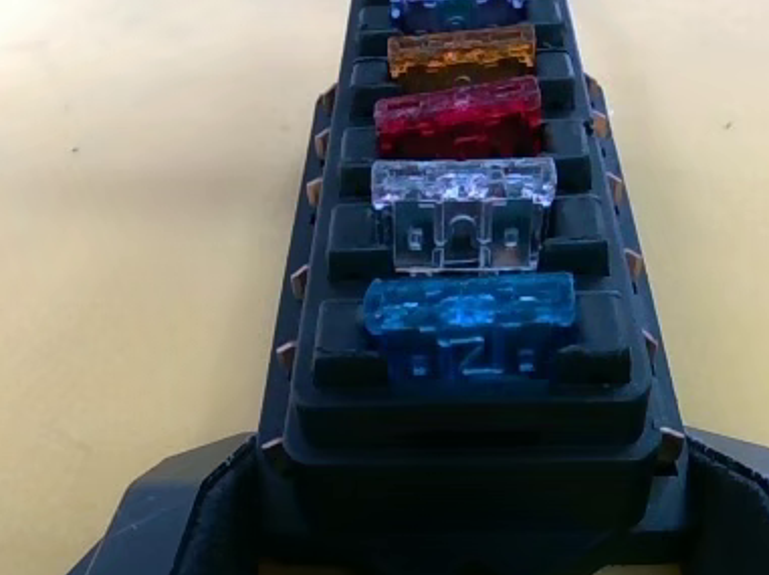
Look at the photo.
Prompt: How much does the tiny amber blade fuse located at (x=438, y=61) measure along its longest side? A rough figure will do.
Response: 22 millimetres

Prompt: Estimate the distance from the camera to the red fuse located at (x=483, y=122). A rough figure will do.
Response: 113 millimetres

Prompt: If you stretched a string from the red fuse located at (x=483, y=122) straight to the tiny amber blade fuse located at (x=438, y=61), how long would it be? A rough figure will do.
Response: 16 millimetres

